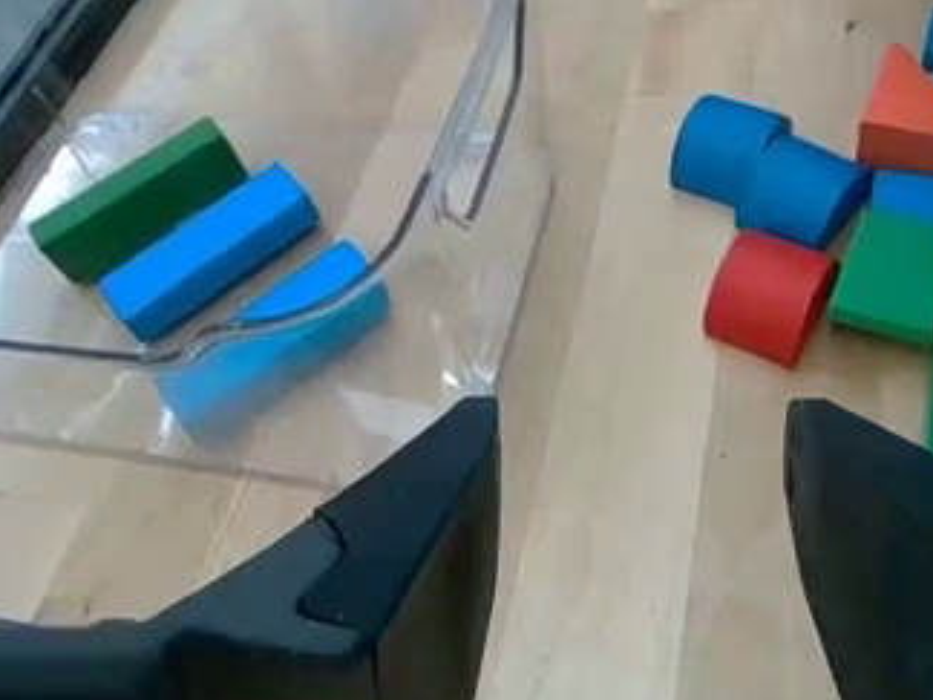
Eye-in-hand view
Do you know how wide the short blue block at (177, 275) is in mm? 28 millimetres.
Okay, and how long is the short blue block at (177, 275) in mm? 73 millimetres.
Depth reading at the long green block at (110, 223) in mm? 331 millimetres.
